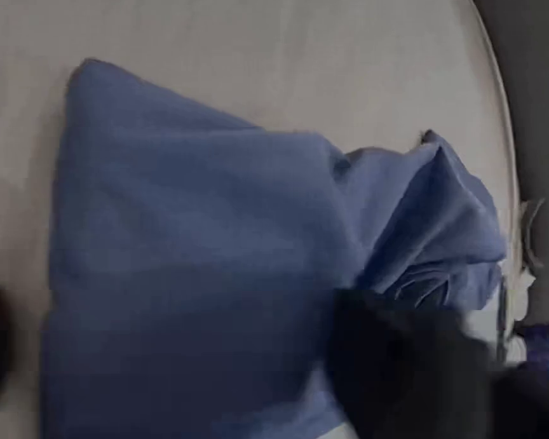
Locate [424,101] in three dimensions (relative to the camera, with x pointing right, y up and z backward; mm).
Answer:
(151, 104, -327)

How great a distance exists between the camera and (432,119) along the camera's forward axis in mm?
336

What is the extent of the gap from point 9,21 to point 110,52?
0.04 meters

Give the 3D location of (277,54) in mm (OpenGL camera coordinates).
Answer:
(4, 79, -164)

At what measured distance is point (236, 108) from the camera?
139 millimetres

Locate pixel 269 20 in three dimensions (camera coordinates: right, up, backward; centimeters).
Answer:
(0.1, 9.7, -16.1)

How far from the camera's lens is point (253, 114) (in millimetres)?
147

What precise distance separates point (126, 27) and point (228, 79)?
0.05 m

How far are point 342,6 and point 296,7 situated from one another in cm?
6.3

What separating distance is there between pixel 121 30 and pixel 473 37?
88.3 cm

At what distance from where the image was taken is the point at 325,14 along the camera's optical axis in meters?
0.20

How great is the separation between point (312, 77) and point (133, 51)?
0.11 meters

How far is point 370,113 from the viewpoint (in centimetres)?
23.1

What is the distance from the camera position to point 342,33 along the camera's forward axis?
217mm

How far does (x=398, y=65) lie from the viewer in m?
0.29

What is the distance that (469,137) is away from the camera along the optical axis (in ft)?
1.54

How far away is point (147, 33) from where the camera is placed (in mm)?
110
